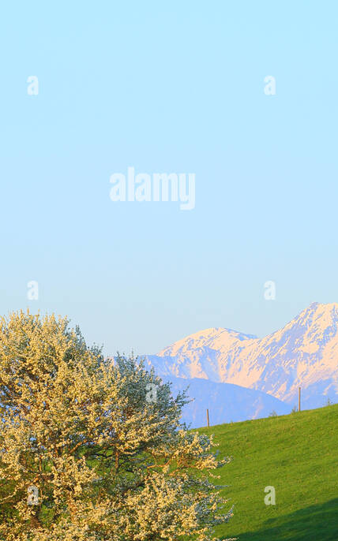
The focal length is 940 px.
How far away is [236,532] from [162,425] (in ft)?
53.3

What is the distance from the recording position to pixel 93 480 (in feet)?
139

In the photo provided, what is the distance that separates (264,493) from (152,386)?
23625mm

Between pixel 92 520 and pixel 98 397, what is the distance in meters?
5.58

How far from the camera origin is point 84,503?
137 feet

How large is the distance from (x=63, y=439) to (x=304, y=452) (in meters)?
36.0

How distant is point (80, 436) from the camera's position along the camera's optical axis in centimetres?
4344

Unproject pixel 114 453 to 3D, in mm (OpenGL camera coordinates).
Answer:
(-2556, -8622, -44548)

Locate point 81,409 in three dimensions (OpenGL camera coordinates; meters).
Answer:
(-4.03, -6.44, -43.51)

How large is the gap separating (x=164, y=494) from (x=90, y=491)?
3.34 meters

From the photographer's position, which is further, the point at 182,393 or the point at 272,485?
the point at 272,485

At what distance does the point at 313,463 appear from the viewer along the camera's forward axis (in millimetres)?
71350

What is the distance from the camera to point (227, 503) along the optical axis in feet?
210

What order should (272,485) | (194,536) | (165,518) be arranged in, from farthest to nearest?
(272,485) > (194,536) > (165,518)

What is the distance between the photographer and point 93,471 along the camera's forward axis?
4176 cm

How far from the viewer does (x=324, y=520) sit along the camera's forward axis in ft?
190

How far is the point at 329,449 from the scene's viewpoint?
244ft

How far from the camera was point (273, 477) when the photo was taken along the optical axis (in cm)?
6945

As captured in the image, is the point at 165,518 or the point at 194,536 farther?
the point at 194,536

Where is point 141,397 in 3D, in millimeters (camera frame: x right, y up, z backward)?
(-1308, -6067, -45074)

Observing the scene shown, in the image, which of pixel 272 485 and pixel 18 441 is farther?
pixel 272 485

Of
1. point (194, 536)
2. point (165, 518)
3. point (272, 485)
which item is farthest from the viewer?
point (272, 485)

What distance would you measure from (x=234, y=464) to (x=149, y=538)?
1302 inches
